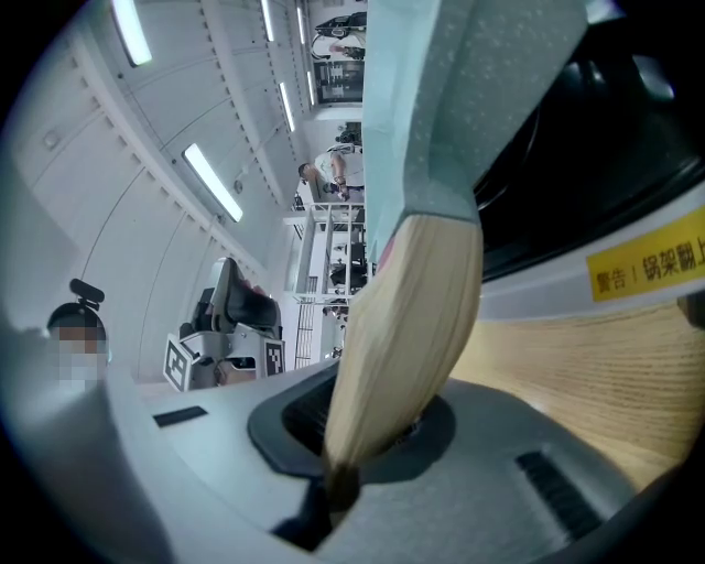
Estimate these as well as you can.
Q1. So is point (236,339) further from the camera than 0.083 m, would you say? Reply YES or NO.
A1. YES

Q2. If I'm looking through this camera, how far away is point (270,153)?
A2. 3.13 m

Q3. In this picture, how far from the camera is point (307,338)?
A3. 4.18 m

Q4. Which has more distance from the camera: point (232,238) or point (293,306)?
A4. Point (293,306)

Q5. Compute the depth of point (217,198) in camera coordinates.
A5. 1.59 m

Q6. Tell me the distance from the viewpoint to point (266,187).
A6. 3.26 m

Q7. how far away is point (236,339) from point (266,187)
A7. 4.19 m

